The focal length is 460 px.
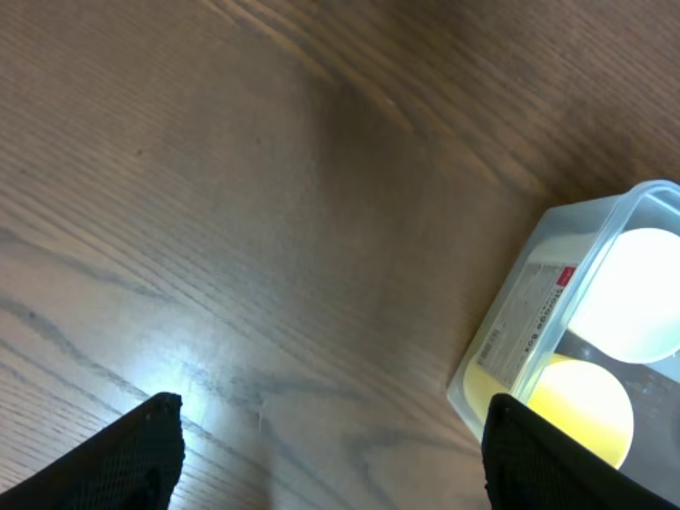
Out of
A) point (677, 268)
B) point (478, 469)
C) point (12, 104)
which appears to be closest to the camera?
point (677, 268)

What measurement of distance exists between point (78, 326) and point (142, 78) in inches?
6.61

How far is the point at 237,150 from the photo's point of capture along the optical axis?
305 millimetres

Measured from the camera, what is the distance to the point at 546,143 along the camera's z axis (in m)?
0.336

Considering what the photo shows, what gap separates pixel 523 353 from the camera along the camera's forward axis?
25.6 cm

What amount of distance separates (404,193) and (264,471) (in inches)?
8.62

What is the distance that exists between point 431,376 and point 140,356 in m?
0.203

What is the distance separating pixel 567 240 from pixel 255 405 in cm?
23.1

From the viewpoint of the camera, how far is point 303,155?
31.2 cm

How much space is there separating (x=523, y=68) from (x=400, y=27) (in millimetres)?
93

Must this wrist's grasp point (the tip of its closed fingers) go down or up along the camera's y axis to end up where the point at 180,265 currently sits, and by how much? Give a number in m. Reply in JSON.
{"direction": "up", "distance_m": 0.027}

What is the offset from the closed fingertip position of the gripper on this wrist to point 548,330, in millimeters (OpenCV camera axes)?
(114, 6, 150)

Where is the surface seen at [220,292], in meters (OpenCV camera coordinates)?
(-0.081, 0.025, 0.310)

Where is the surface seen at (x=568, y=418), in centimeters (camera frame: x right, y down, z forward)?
(13.0, 9.3, 26.3)

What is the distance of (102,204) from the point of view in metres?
0.295

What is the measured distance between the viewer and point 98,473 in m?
0.062

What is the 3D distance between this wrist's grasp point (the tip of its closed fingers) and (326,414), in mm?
244

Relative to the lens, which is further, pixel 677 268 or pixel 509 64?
pixel 509 64

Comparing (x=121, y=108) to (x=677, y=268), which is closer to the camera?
(x=677, y=268)

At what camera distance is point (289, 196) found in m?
0.312

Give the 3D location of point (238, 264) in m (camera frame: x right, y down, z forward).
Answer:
(-0.069, 0.006, 0.310)

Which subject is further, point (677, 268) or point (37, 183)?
point (37, 183)

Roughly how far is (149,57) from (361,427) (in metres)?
0.290

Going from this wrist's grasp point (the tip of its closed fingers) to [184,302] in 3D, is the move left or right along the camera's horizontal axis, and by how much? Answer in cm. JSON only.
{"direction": "left", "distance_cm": 10.1}

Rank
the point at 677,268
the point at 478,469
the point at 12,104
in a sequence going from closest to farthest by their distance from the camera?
the point at 677,268 < the point at 12,104 < the point at 478,469

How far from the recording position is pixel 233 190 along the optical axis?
1.006ft

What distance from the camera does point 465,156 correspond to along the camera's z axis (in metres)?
0.328
